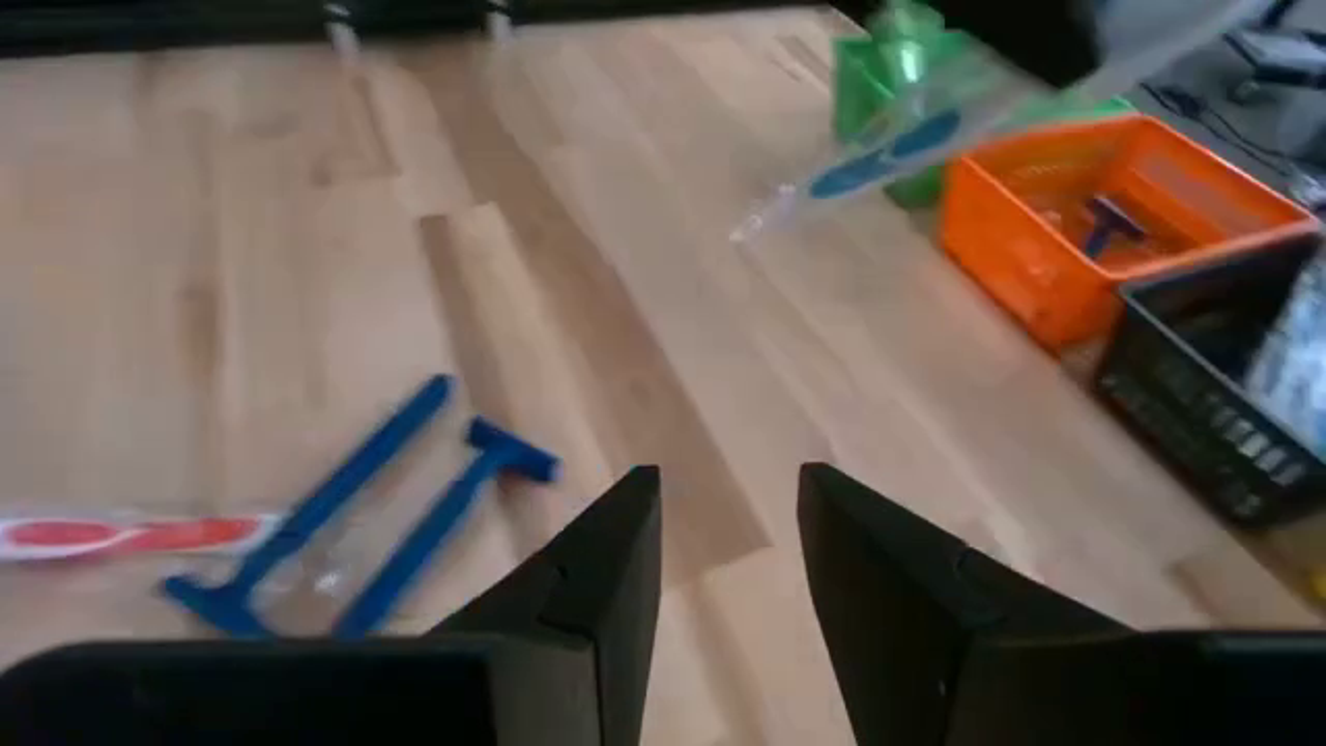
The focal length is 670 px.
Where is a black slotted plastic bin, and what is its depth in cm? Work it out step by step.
Position in the image: (1198, 313)
Endpoints: (1205, 266), (1212, 509)
Size in pixels = sqrt((1212 - 1205)^2 + (509 - 266)^2) = 243 px
Real size: about 10.8 cm
Depth = focal length * real size / size in pixels = 670 * 10.8 / 243 = 29.8 cm
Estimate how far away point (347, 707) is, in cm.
3.5
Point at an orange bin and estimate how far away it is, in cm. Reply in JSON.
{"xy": [1016, 210], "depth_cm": 31.2}
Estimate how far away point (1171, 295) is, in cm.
29.6
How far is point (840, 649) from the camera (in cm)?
8.7
